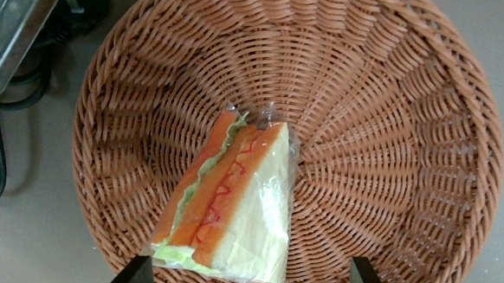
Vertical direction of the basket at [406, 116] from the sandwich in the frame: up
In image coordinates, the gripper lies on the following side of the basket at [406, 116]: left.
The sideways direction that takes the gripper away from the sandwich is right.
